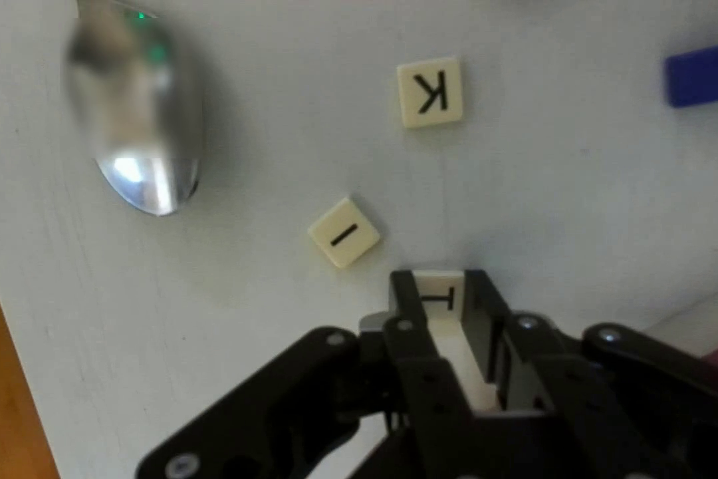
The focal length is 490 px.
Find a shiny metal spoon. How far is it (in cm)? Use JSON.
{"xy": [134, 94], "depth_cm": 13.5}
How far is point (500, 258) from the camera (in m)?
0.165
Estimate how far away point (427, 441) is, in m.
0.078
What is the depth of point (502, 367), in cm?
13.2
